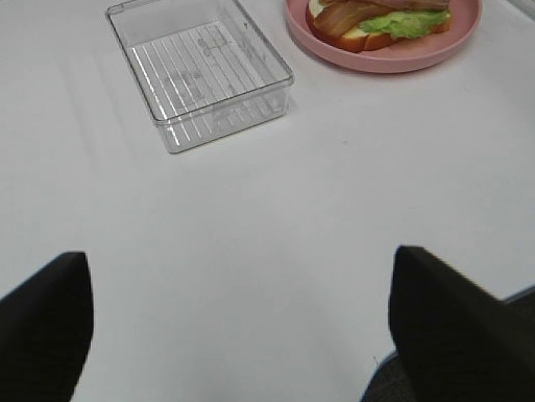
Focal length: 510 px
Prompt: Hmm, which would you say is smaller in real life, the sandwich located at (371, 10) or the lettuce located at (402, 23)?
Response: lettuce

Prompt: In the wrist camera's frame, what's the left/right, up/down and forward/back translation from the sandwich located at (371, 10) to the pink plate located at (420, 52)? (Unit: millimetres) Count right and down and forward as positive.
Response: (49, 45, -6)

